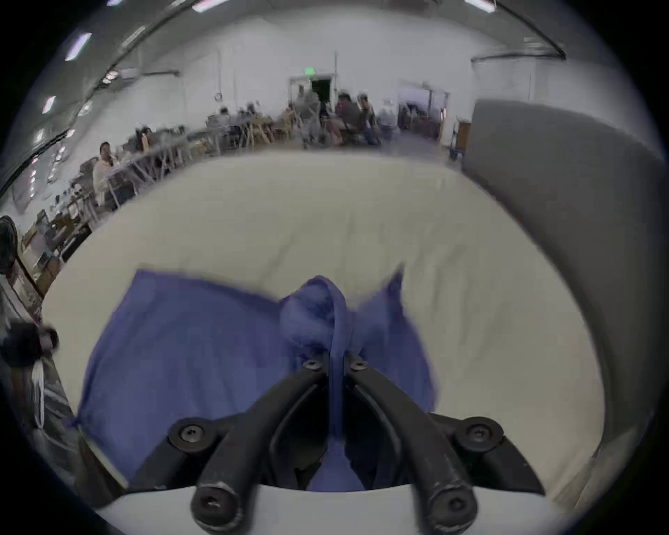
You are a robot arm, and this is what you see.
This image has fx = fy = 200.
What is the distance between the camera and the spot at (316, 143) (centimetres)? Round it.
348
I want to know how far the spot at (361, 142) is from the camera. I need it in centimetres. Round it.
390
Check whether the spot at (384, 188) lies at a greater depth than the spot at (392, 203). Write 1 for yes and 0 for no.
1
